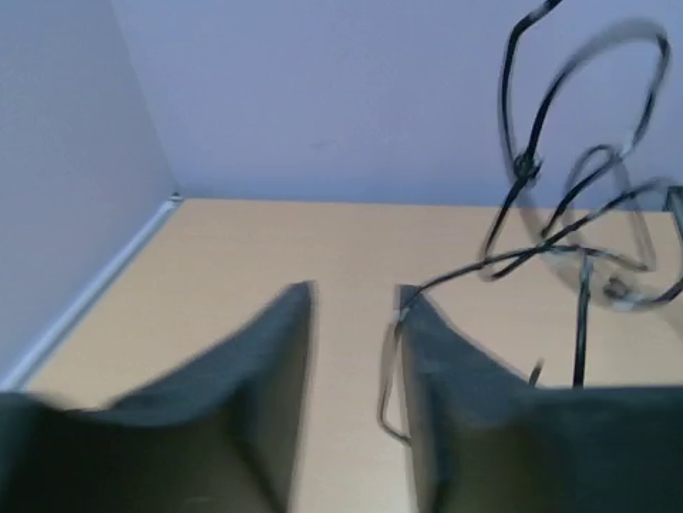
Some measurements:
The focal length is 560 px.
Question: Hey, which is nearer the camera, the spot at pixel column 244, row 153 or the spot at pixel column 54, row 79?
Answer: the spot at pixel column 54, row 79

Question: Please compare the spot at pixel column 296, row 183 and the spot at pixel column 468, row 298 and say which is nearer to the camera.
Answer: the spot at pixel column 468, row 298

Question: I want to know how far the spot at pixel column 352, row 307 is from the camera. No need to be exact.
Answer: 640 millimetres

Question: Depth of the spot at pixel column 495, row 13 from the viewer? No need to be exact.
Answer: 632 millimetres

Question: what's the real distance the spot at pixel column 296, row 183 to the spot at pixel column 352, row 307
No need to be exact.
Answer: 291 millimetres

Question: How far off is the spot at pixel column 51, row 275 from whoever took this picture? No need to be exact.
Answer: 694 millimetres

